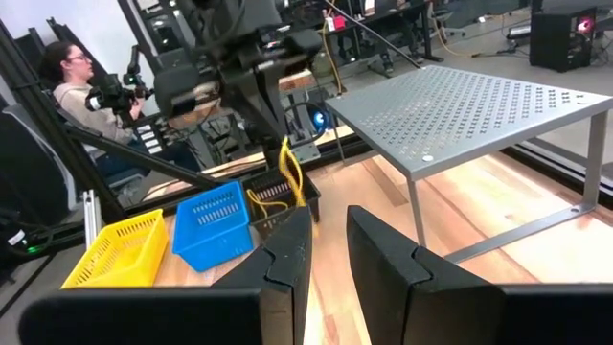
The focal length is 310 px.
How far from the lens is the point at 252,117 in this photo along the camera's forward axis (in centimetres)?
32.6

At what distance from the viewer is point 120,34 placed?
3.339 m

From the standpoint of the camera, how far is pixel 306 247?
0.080m

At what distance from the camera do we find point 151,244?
48.3 centimetres

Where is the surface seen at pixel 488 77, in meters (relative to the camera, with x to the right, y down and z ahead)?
(0.265, -0.134, 0.450)

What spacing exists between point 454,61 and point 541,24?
1.041m

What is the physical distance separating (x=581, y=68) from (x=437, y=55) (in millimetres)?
1795

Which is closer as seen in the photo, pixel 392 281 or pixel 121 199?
pixel 392 281

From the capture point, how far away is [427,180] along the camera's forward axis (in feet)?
1.655

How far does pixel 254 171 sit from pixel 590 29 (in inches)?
132.37

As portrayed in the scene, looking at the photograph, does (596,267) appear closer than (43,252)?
Yes

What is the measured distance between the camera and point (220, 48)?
0.299 m

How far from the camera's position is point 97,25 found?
3286 millimetres

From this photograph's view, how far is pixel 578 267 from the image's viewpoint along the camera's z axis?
306mm

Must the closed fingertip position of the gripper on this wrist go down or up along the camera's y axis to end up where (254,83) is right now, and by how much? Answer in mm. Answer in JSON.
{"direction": "up", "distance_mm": 105}

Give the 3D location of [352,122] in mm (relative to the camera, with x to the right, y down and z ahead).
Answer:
(67, -66, 437)

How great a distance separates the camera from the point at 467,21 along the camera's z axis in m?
4.594

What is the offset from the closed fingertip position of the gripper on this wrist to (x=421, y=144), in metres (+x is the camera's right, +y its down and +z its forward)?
(0.113, -0.045, 0.220)

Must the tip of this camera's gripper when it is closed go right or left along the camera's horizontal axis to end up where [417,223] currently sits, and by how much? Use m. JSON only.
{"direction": "right", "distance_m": 0.104}

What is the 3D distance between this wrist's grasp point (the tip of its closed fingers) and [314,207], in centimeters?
35.4

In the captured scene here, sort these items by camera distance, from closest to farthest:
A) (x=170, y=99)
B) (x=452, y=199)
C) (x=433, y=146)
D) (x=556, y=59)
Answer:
(x=170, y=99), (x=433, y=146), (x=452, y=199), (x=556, y=59)

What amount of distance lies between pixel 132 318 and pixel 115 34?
4139mm

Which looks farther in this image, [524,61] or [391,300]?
[524,61]

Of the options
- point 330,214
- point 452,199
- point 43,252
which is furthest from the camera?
point 43,252

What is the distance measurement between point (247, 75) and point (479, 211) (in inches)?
13.36

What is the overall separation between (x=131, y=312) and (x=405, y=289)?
4.7 cm

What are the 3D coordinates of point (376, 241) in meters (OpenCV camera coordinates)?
(0.018, 0.018, 0.077)
